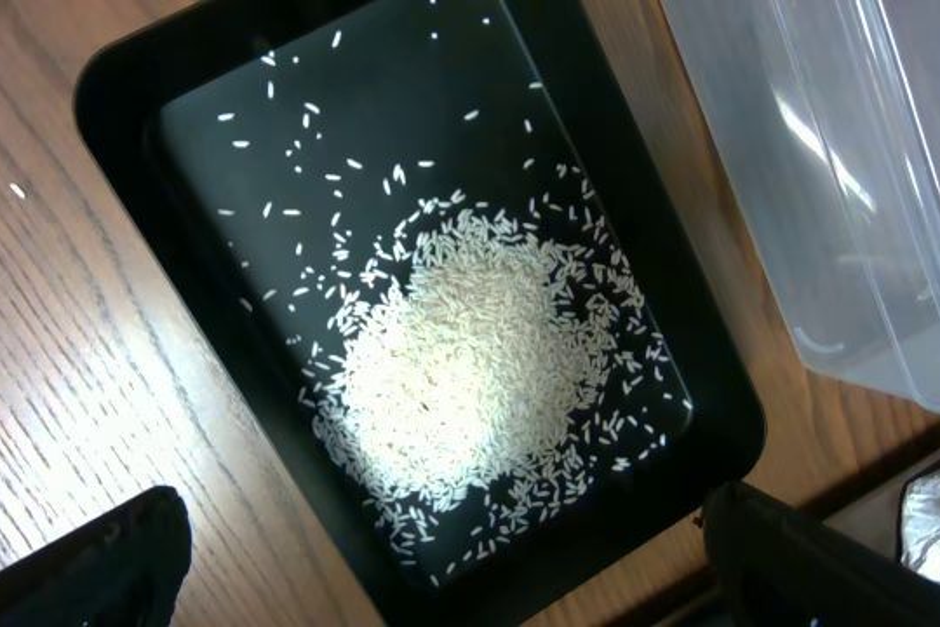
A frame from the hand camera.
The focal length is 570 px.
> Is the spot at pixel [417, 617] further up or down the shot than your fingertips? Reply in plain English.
In the shot, the spot at pixel [417, 617] appears further down.
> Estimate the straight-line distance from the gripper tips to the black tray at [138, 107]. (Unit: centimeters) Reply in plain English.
The black tray at [138, 107] is located 20.4 centimeters from the end effector's fingertips.
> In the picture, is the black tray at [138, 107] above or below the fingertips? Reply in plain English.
In the picture, the black tray at [138, 107] is above the fingertips.
